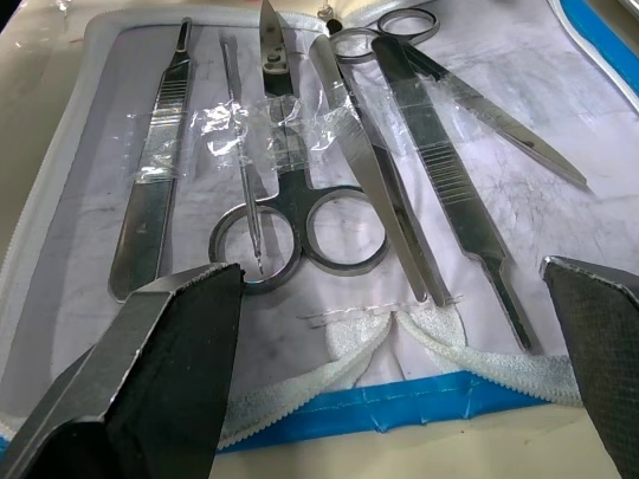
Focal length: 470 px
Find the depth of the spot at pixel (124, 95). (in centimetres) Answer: I'd say 15.4 cm.
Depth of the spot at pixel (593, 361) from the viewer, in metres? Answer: Looks like 0.081 m.
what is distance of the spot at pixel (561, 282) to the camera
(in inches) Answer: Looks like 3.5 in.
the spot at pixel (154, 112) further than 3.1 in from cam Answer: yes
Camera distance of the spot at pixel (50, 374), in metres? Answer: It's roughly 0.092 m from the lens.
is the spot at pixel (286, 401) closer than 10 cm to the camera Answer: yes
